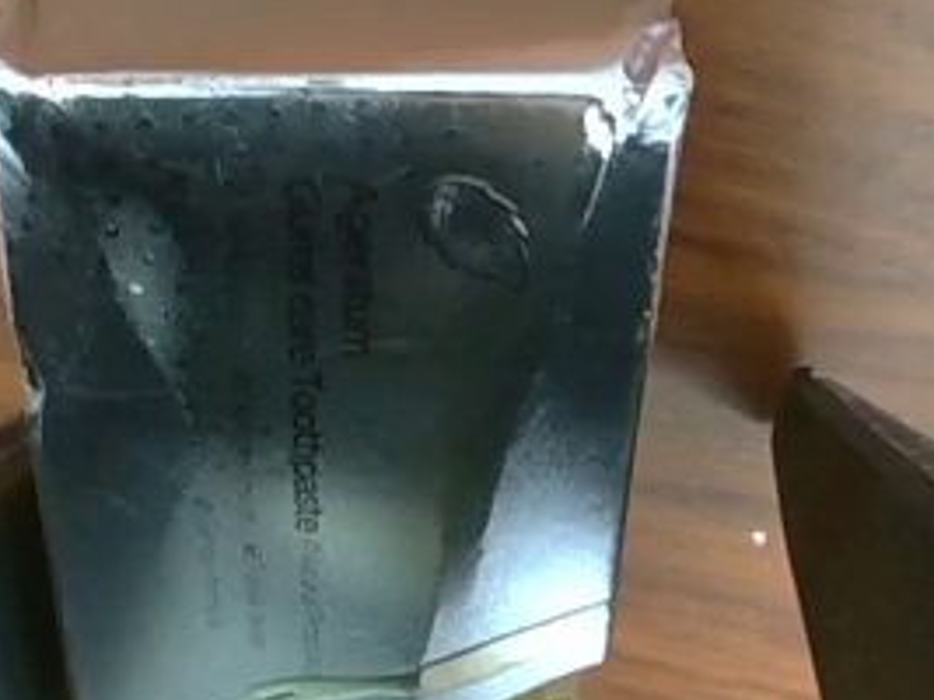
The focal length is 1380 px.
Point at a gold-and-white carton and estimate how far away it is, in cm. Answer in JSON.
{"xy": [334, 285], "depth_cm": 9.0}
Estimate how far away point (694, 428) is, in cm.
15.3
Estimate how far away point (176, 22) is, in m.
0.09
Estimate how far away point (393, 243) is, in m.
0.09
